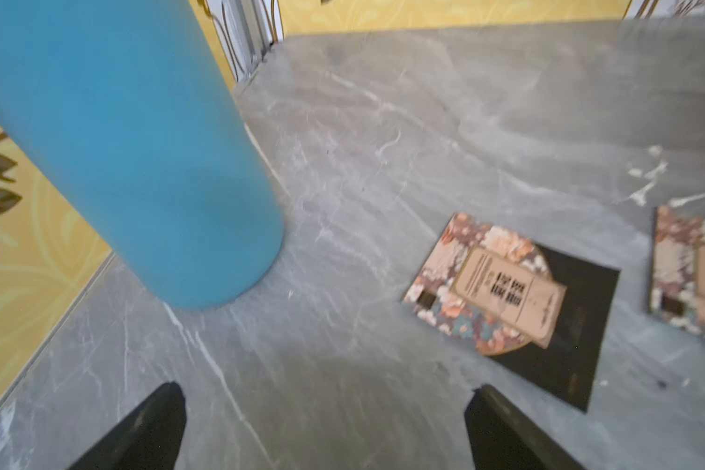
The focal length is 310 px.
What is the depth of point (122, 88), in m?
0.109
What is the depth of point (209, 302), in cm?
18.5
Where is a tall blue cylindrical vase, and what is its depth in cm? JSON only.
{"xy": [86, 111], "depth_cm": 10.7}
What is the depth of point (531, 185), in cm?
21.8
